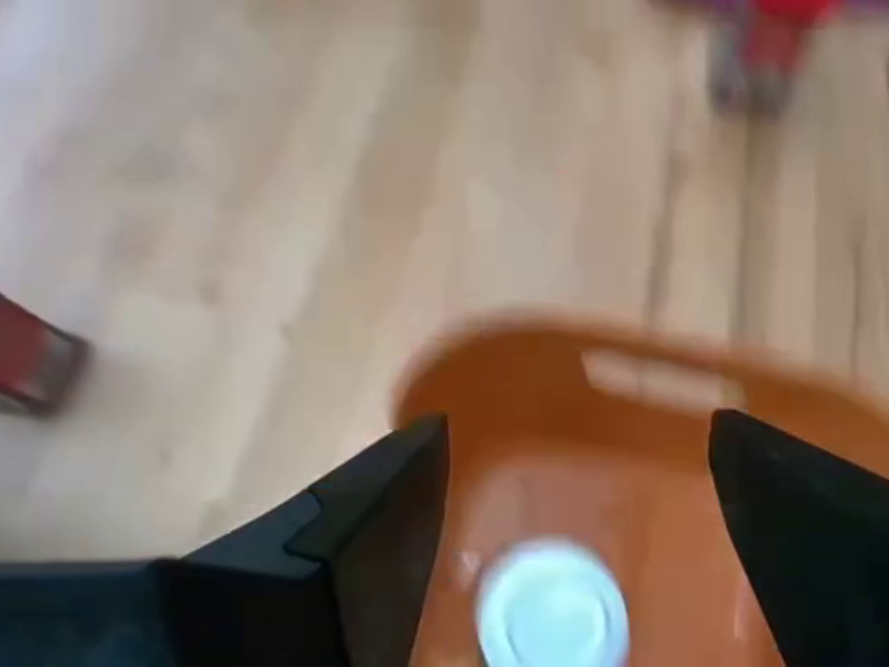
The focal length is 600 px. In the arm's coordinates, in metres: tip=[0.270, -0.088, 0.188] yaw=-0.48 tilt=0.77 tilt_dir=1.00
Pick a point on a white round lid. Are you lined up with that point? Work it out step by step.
White round lid: at (550, 606)
Going straight down, the gripper lands at: (501, 545)
Offset right in the image ≈ 0.009 m
Offset up in the image ≈ -0.027 m
Image right, in the arm's axes = (cos(yaw), sin(yaw)) = (cos(-0.48), sin(-0.48)) = (0.887, -0.462)
Image up, in the arm's axes = (-sin(yaw), cos(yaw)) = (0.462, 0.887)
Move = offset right * image right + offset up * image up = 0.009 * (0.887, -0.462) + (-0.027) * (0.462, 0.887) = (-0.004, -0.028) m
Goal = tip + move = (0.270, -0.088) + (-0.004, -0.028) = (0.266, -0.116) m
Length of the move = sqrt((-0.004)^2 + (-0.028)^2) = 0.028 m
Lined up (within 0.02 m)? 0.028 >= 0.02, so no
